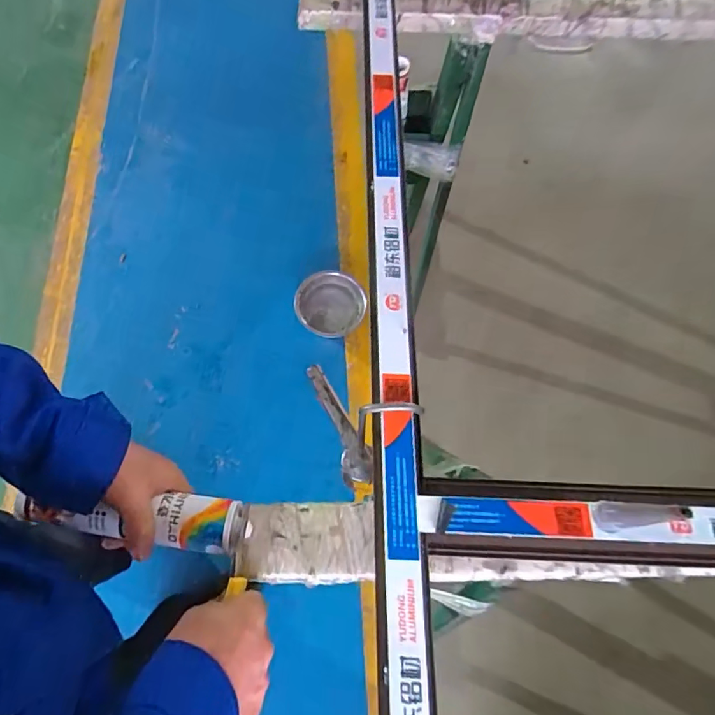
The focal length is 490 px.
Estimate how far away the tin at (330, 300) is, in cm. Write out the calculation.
Opposite edges: (293, 305), (367, 305)
Actual size: about 21.1 cm
Size in pixels = 367 - 293 = 74 px
Depth = focal length * actual size / size in pixels = 490 * 21.1 / 74 = 139.7 cm
